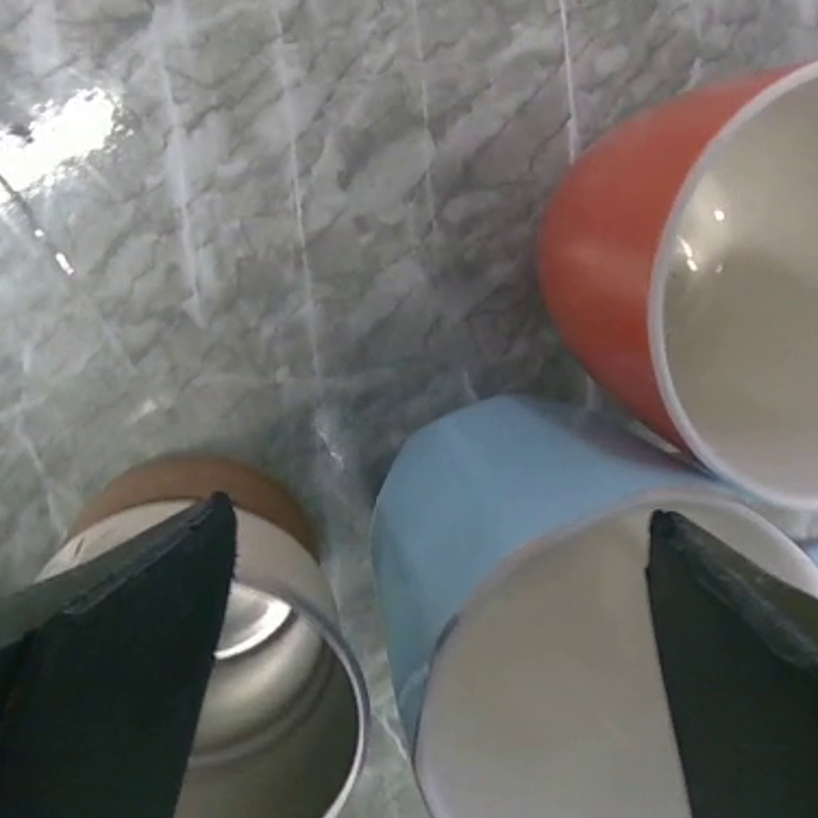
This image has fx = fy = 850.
the mug @ (797, 264) left/right of gripper = Right.
remaining TCP advance to the mug @ (797, 264) = 3.3 inches.
